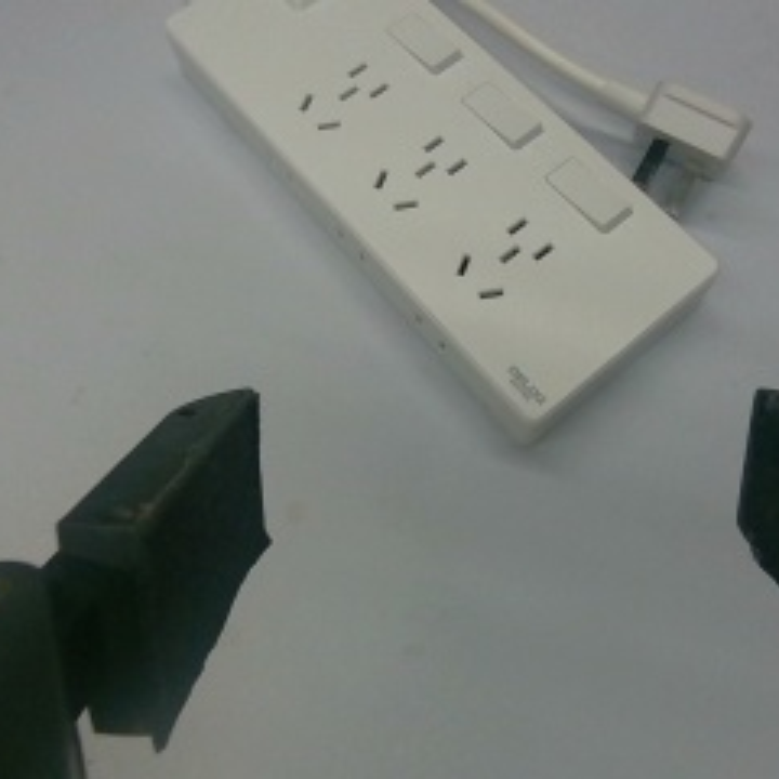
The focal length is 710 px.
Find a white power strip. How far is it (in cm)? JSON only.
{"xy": [537, 267], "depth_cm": 23.1}
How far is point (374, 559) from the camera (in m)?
0.223
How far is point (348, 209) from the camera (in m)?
0.240
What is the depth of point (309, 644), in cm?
21.5
